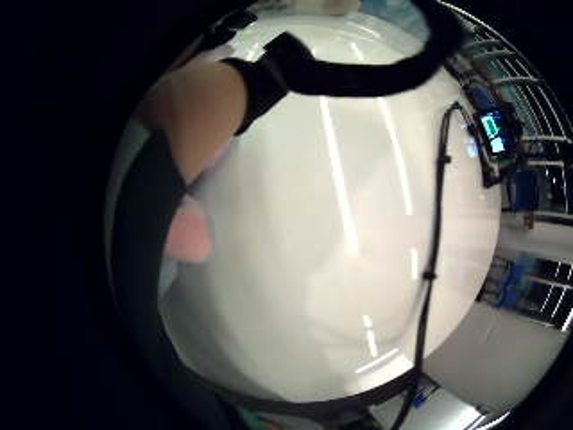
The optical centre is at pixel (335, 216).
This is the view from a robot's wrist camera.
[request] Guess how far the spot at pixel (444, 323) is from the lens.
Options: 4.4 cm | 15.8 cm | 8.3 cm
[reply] 15.8 cm
